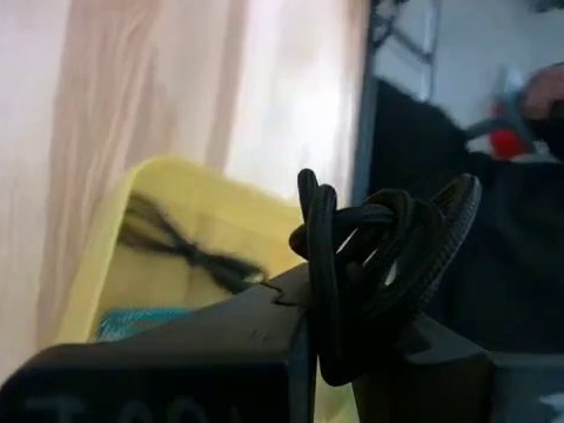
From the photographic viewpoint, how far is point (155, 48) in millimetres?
236

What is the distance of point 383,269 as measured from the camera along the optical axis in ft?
0.263

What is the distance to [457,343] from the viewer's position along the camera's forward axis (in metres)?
0.061

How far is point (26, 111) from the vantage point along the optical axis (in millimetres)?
192

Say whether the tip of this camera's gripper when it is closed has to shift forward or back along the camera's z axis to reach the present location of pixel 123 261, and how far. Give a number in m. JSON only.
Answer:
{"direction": "forward", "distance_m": 0.110}

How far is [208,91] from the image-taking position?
260mm

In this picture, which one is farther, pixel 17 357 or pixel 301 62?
pixel 301 62

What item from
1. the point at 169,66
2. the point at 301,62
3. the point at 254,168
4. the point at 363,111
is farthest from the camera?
the point at 363,111

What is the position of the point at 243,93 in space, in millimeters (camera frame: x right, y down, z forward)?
(-28, -86, 278)

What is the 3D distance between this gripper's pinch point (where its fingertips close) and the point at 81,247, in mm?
155

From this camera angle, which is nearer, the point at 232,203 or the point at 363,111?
the point at 232,203

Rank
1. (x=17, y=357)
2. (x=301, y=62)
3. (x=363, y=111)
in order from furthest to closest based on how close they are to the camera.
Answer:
(x=363, y=111) → (x=301, y=62) → (x=17, y=357)

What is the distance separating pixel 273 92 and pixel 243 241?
0.118 meters

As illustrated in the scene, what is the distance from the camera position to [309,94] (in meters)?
0.323

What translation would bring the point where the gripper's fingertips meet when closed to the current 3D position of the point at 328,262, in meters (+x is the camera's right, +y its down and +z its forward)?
(-0.003, -0.010, -0.032)

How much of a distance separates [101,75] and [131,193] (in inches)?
2.65

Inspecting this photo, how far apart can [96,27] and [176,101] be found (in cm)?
5.7

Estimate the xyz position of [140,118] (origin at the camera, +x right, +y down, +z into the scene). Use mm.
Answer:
(-84, -56, 229)

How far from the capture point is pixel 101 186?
0.702ft

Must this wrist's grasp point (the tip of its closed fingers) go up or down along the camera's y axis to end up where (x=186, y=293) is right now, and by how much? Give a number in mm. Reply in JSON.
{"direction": "down", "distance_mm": 31}

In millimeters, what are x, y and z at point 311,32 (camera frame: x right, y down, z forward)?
(26, -154, 326)

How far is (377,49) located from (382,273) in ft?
1.197

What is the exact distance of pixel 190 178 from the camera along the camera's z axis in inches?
9.61

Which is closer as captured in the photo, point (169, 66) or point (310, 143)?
point (169, 66)

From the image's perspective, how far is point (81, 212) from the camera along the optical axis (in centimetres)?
20.7

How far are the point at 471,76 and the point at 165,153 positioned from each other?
2.684 meters

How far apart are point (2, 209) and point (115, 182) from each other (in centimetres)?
5.4
